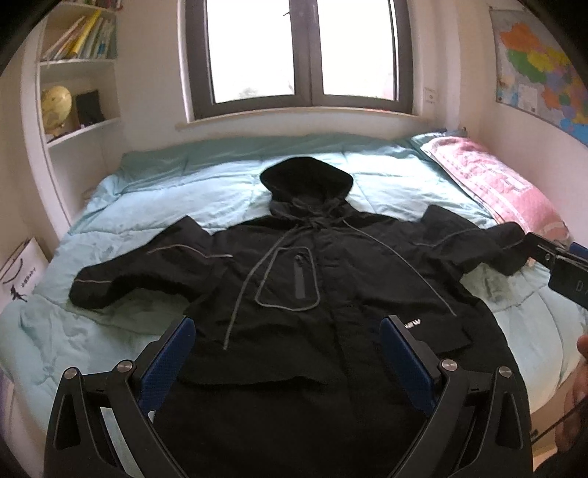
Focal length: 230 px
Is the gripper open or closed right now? The gripper is open.
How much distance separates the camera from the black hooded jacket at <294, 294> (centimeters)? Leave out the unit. 39.9
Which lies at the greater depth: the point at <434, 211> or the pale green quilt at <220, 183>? pale green quilt at <220, 183>
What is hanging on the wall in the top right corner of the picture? A colourful map
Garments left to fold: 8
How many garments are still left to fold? There are 8 garments left to fold.
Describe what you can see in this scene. A black hooded jacket is spread out on a bed with a pale blue-green quilt, beneath a window with a dark frame. There are shelves with books and a globe on the left, and a pink patterned pillow and a colourful map on the right. Black gripper fingers reach in from the bottom of the view.
